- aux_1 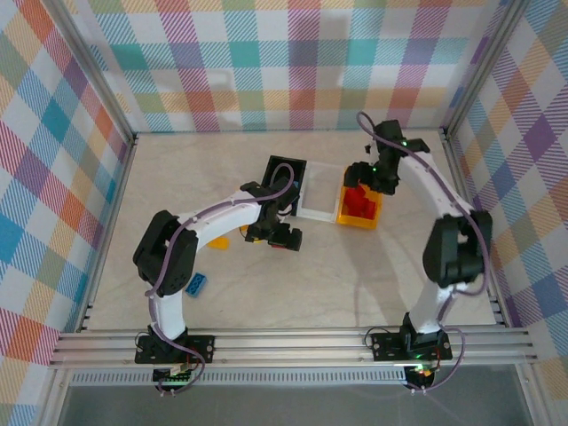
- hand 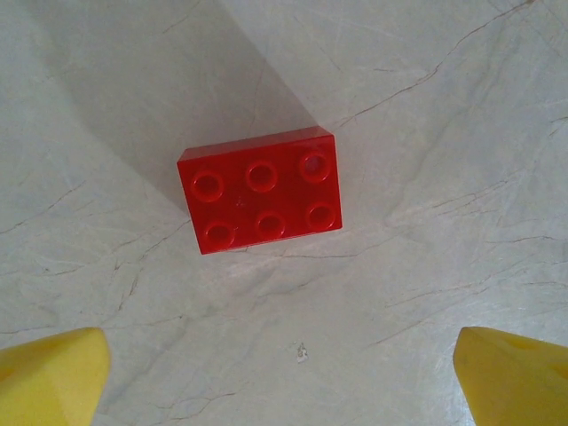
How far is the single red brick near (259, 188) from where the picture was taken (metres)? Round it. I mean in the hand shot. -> 0.10 m.
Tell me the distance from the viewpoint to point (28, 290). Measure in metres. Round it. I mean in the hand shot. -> 0.13 m.
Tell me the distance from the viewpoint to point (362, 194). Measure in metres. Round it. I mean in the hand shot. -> 0.13 m.
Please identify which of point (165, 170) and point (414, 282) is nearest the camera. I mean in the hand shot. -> Point (165, 170).
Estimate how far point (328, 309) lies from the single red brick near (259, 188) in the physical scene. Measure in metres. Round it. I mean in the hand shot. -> 0.07 m.
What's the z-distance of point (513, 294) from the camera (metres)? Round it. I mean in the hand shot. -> 0.16 m.
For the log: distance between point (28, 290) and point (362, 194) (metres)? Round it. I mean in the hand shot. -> 0.13 m.
